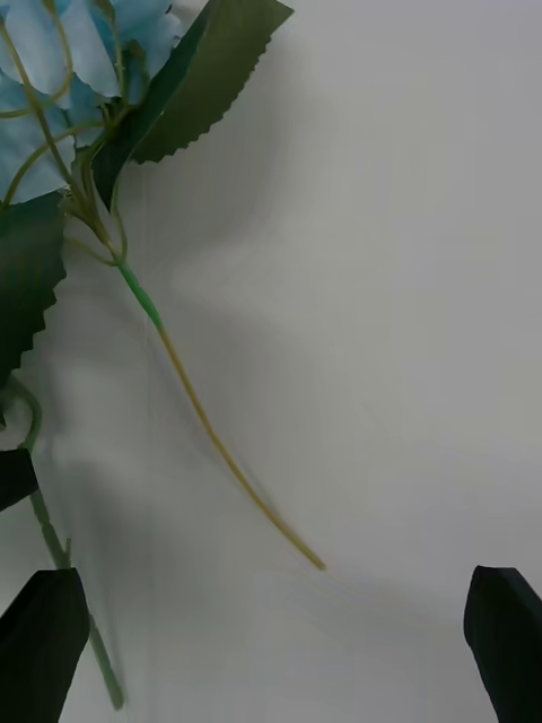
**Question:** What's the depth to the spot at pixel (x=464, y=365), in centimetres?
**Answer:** The spot at pixel (x=464, y=365) appears at a camera distance of 19 centimetres.

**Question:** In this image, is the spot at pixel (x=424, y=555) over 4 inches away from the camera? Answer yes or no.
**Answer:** Yes.

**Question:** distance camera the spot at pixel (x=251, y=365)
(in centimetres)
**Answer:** In camera coordinates, the spot at pixel (x=251, y=365) has a depth of 21 centimetres.

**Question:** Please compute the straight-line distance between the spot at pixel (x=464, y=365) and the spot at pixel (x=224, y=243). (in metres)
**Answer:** The real-world distance between the spot at pixel (x=464, y=365) and the spot at pixel (x=224, y=243) is approximately 0.12 metres.

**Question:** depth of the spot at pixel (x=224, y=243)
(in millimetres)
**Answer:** Seen from the camera, the spot at pixel (x=224, y=243) lies at a depth of 203 millimetres.

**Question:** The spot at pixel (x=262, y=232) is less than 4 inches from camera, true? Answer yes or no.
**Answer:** No.

